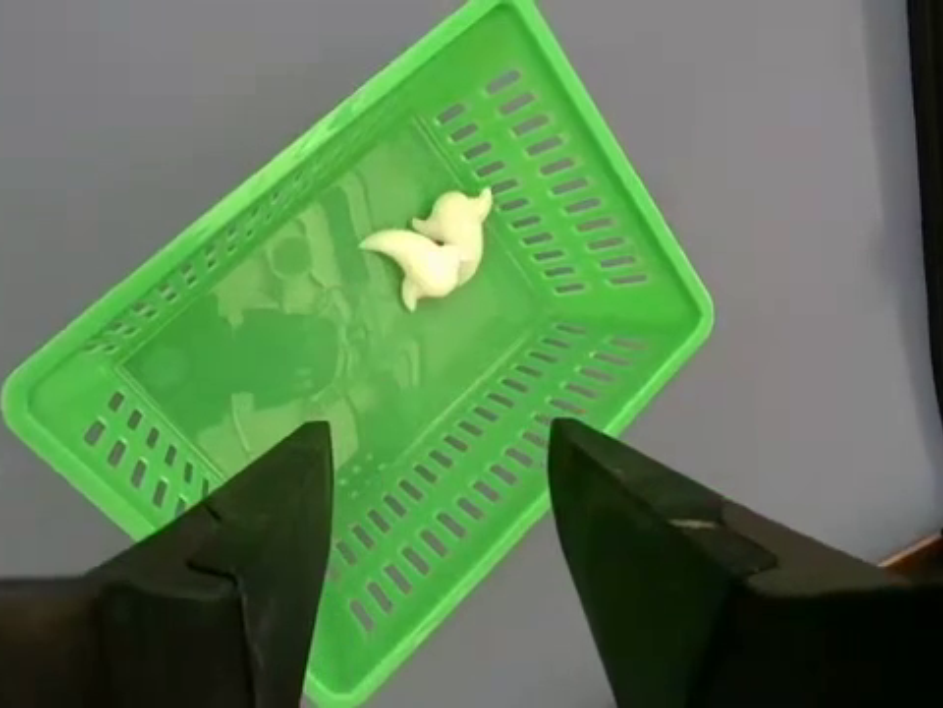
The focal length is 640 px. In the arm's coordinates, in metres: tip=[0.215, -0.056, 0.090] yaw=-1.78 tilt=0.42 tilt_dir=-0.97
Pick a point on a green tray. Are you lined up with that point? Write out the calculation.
Green tray: pixel (364, 354)
Where the gripper would land: (321, 396)
Error right in the image ≈ 0.015 m
Error up in the image ≈ 0.013 m
Image right, in the arm's axes = (cos(yaw), sin(yaw)) = (cos(-1.78), sin(-1.78)) = (-0.208, -0.978)
Image up, in the arm's axes = (-sin(yaw), cos(yaw)) = (0.978, -0.208)
Move = error right * image right + error up * image up = 0.015 * (-0.208, -0.978) + 0.013 * (0.978, -0.208) = (0.010, -0.017) m
New position = tip + move = (0.215, -0.056) + (0.010, -0.017) = (0.225, -0.073) m
Distance to move = sqrt(0.010^2 + (-0.017)^2) = 0.01972 m
Lined up (within 0.02 m)? 0.01972 < 0.02, so yes
